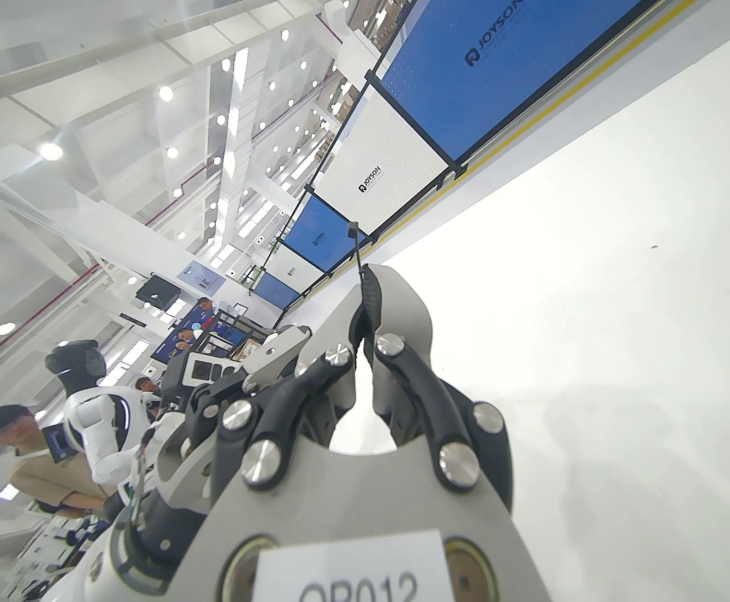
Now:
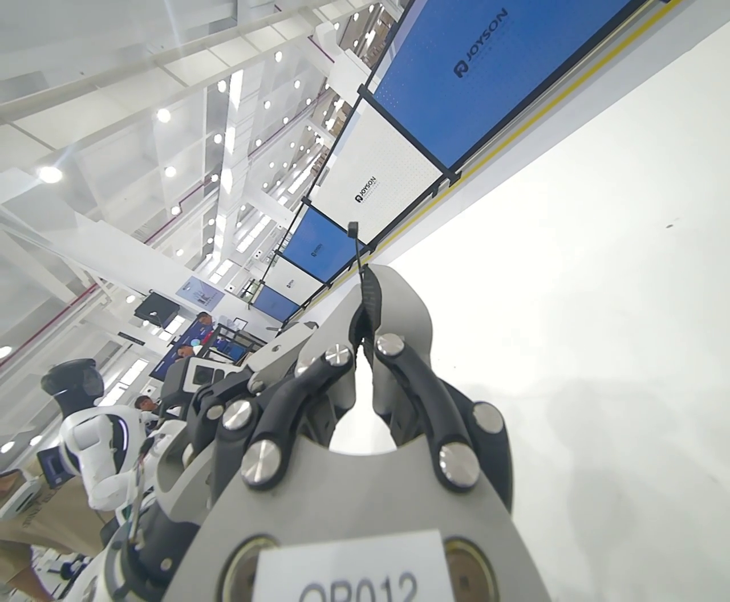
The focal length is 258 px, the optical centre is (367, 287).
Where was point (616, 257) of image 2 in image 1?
[603, 274]
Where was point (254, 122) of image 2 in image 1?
[258, 104]
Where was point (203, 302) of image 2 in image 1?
[204, 286]
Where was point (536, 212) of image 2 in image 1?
[533, 220]
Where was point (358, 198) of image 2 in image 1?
[362, 188]
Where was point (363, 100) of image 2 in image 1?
[370, 86]
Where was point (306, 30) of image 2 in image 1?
[314, 7]
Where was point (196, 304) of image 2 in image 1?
[197, 288]
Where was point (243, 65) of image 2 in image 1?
[249, 43]
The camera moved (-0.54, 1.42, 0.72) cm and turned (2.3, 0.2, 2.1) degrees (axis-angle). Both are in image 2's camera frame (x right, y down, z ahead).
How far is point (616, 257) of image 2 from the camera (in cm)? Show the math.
In image 1: (603, 274)
Lens distortion: small
Corrected for the turn = (603, 274) rotated by (-2.3, -0.2, -2.1) degrees = (600, 276)
Parallax in y = 276 - 257 = 19 px
Pixels from centre = 276 - 287 = -11 px
Depth = (focal length * move down - pixels from centre * move ahead) / parallax = (258 * 1.42 - (-11) * 0.72) / 19 = (366.36 - (-7.92)) / 19 = 374.28 / 19 = 19.7 cm
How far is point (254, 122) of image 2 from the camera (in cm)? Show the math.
In image 1: (258, 104)
Lens distortion: small
Corrected for the turn = (258, 104) rotated by (-2.3, -0.2, -2.1) degrees = (254, 123)
Parallax in y = 123 - 122 = 1 px, too small to triangulate
Depth by eye ≈ 684.0 cm
